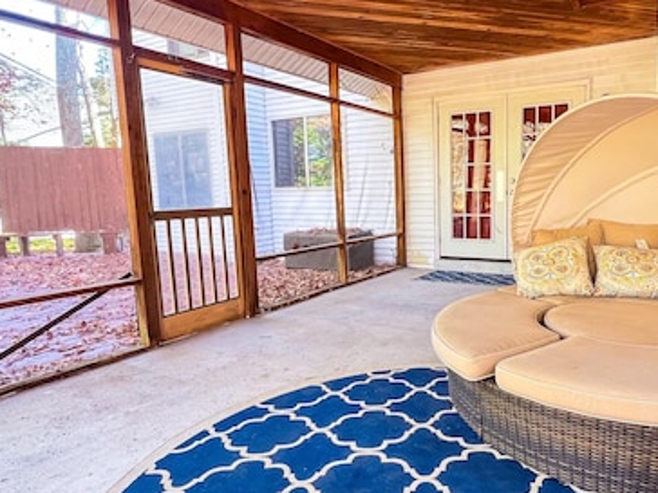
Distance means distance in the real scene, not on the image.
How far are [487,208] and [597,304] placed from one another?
3.93 meters

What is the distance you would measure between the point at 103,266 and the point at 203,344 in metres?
0.93

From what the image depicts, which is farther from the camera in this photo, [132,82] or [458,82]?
[458,82]

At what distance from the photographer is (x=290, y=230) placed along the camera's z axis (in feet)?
27.9

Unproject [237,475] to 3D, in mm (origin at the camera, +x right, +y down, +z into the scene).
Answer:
(-370, 1006, 2244)

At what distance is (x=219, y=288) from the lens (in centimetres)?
564

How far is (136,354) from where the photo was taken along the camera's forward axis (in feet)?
13.1

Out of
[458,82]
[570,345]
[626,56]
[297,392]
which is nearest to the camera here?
[570,345]

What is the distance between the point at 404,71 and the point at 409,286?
3.21 meters

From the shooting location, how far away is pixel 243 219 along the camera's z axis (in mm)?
4863

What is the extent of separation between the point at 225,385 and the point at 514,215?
2.36 metres

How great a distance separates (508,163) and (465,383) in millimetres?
4725

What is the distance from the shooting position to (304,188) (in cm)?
829

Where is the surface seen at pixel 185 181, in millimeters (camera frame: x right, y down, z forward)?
(-1222, -583, 4720)

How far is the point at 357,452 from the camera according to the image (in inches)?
90.9

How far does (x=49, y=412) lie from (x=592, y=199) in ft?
12.7

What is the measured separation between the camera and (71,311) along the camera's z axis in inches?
160

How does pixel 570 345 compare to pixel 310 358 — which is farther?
pixel 310 358

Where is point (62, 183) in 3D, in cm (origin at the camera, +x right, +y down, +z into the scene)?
(-176, -43, 379)

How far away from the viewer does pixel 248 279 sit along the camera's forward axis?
4.93 meters

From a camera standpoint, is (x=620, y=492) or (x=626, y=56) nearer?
(x=620, y=492)

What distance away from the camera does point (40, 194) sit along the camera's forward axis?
12.1 feet

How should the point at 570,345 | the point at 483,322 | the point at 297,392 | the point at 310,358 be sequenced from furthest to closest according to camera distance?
1. the point at 310,358
2. the point at 297,392
3. the point at 483,322
4. the point at 570,345
